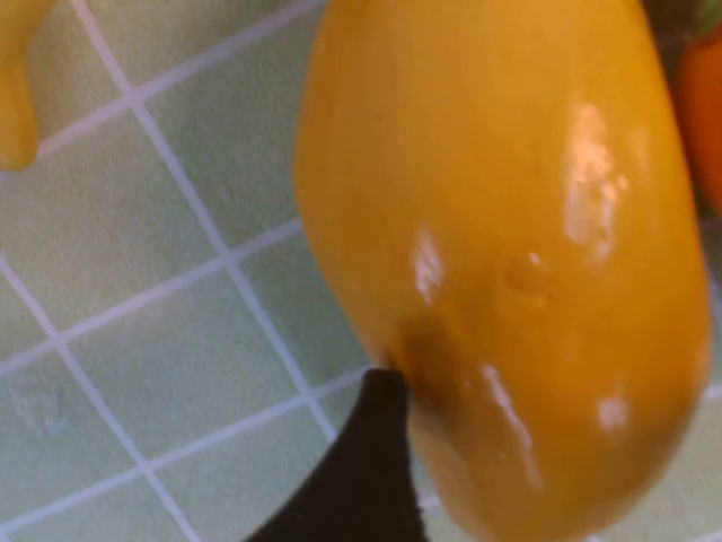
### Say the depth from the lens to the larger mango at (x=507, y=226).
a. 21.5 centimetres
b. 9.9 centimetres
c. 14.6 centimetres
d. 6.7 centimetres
b

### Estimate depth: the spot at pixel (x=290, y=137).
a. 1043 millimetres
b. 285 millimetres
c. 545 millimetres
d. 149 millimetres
d

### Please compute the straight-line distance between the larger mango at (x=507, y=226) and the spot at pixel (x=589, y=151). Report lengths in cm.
1.5 centimetres

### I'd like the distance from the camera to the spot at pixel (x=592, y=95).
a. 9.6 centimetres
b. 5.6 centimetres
a

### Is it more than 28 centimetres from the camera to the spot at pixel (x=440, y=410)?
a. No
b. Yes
a

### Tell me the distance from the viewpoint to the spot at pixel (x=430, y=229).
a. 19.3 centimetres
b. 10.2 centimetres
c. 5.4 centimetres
b

